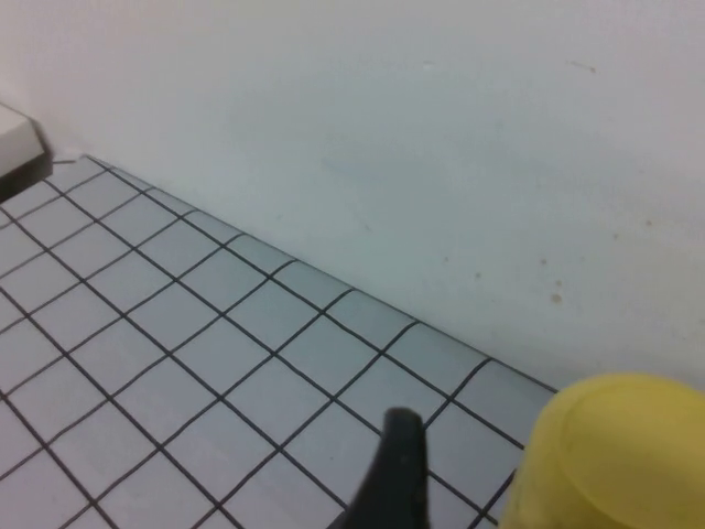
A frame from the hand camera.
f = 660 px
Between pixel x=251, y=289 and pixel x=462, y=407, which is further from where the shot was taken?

pixel x=251, y=289

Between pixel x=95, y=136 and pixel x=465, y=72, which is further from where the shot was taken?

pixel x=95, y=136

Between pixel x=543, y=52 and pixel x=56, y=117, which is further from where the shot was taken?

pixel x=56, y=117

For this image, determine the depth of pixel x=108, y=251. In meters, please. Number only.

0.462

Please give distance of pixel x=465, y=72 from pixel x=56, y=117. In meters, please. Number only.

0.398

